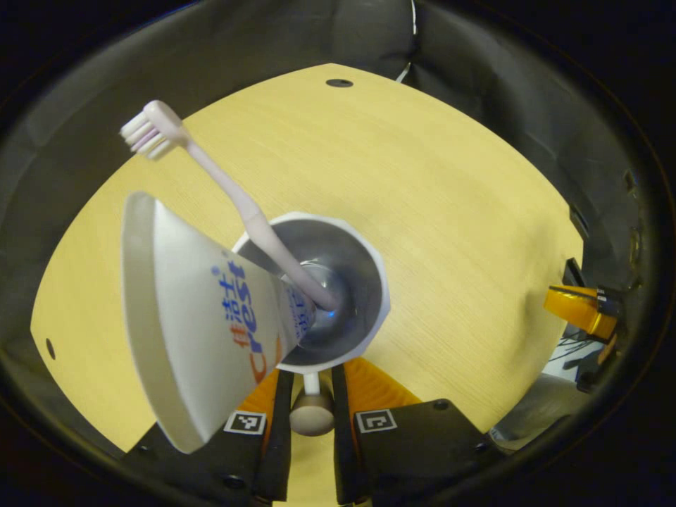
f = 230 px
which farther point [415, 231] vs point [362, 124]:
point [362, 124]
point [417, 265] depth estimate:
0.306 metres
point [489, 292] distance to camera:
0.298 metres
